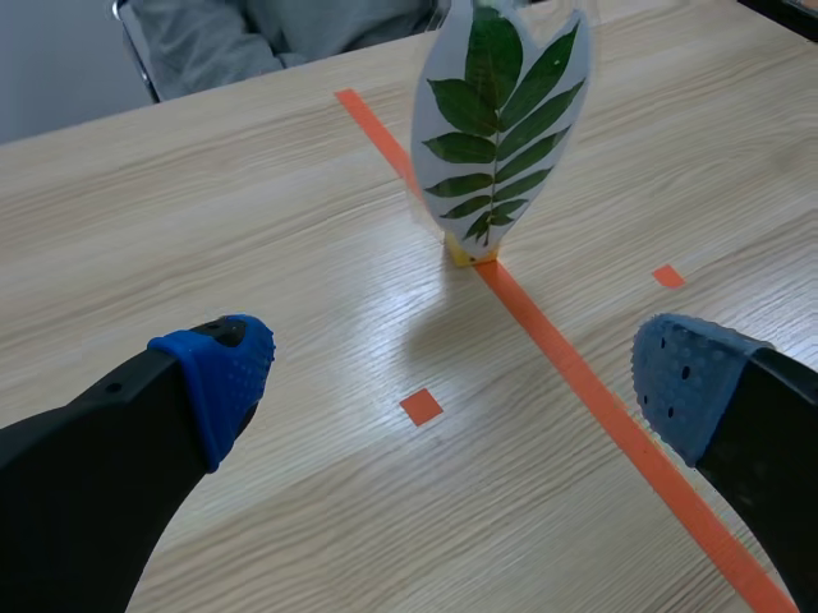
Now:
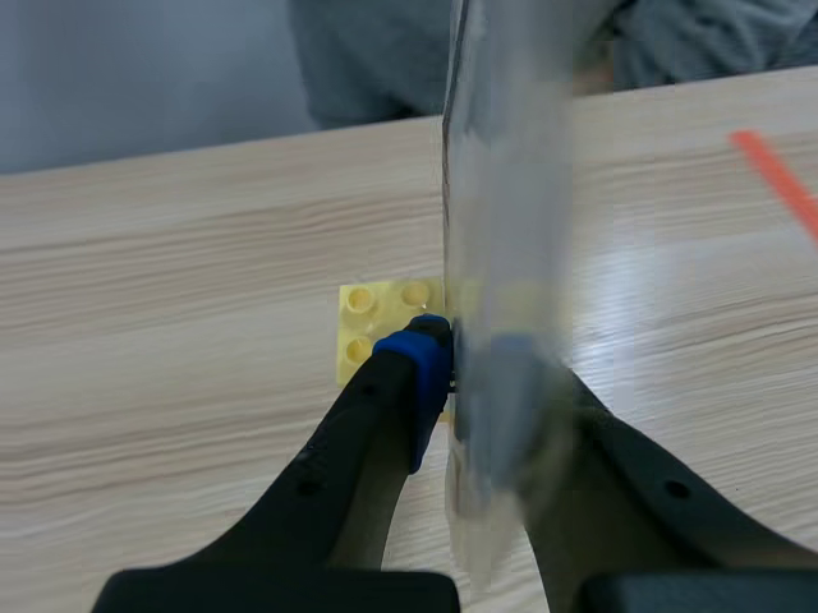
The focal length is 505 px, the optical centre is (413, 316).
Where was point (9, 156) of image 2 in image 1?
out of view
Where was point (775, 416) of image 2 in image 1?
[340, 263]
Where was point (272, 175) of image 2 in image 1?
out of view
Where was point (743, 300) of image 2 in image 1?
[329, 199]
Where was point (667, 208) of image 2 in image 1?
[285, 151]
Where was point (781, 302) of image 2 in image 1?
[353, 195]
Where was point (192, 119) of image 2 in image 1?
out of view
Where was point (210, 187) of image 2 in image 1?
out of view
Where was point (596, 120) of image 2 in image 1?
[239, 99]
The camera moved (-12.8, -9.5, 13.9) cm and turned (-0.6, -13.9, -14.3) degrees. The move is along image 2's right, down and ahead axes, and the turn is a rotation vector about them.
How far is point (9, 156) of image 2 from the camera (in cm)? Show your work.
Same point in image 1: out of view, so can't triangulate
Depth ~ 49.6 cm
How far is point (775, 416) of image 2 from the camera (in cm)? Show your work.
Same point in image 1: (340, 263)
Lens distortion: small
Corrected for the turn = (340, 263) rotated by (0.6, 13.9, 14.3) degrees = (478, 257)
Parallax in x = 478 - 775 = -297 px
Pixels from centre = 478 - 413 = 65 px
Depth = (focal length * move right - pixels from centre * move ahead) / parallax = (505 * (-12.8) - 65 * 13.9) / (-297) = (-6464 - 903.5) / (-297) = -7367.5 / (-297) = 24.8 cm
